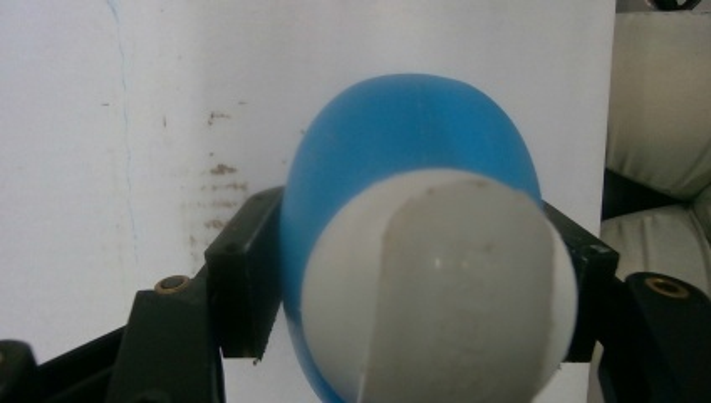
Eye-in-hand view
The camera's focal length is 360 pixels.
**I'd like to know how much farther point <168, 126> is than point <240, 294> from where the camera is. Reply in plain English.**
Compared with point <240, 294>, point <168, 126> is farther from the lens by 151 millimeters.

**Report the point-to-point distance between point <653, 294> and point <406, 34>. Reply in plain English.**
The direct distance between point <653, 294> and point <406, 34> works out to 189 millimeters.

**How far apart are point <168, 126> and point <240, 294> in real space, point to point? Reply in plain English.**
The segment joining point <168, 126> and point <240, 294> has a length of 188 millimeters.

